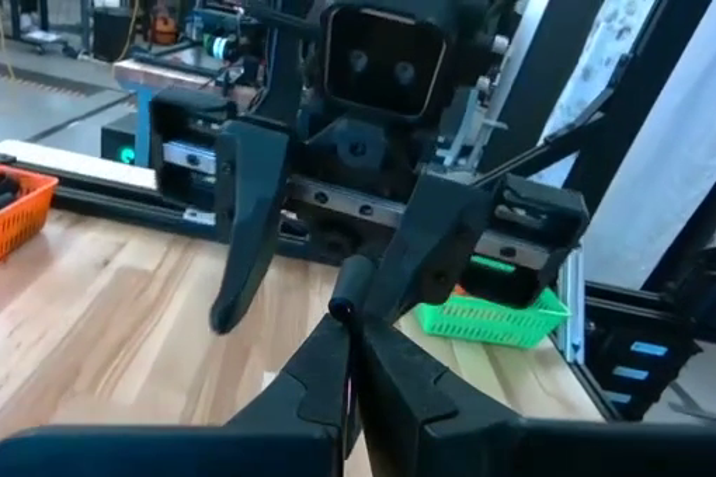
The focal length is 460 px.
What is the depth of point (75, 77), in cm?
458.3
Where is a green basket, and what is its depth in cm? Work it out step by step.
Position in the image: (469, 317)
Endpoints: (422, 325), (568, 316)
Span in pixels = √((568 − 422)² + (325 − 316)²) = 146 px
True span ≈ 14.8 cm
Distance from the camera = focal length × true span ÷ span in pixels = 460 × 14.8 ÷ 146 = 46.6 cm
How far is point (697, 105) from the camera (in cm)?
220.8
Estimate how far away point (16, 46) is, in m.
5.088
